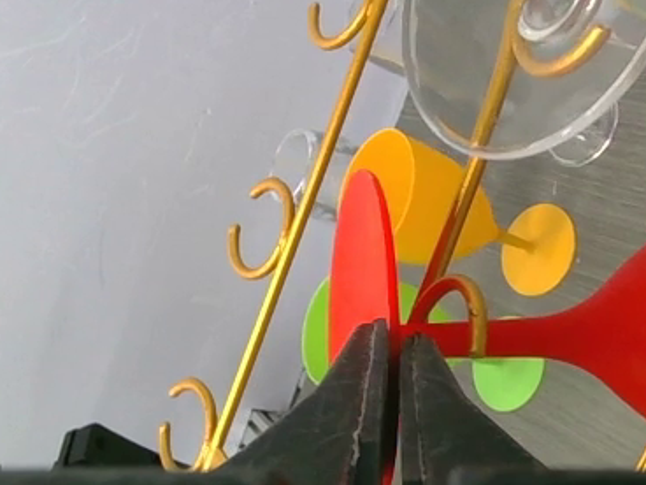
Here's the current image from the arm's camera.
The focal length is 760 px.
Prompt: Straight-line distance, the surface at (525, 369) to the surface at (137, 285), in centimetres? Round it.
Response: Roughly 41 cm.

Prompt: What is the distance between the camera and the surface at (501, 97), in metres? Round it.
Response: Roughly 0.16 m.

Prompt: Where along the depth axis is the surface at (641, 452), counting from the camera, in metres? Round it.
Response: Roughly 0.47 m.

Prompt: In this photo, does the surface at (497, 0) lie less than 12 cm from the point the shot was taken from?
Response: No.

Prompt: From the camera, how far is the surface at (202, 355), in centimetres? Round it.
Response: Roughly 85 cm.

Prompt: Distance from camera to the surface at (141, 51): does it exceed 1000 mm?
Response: No.

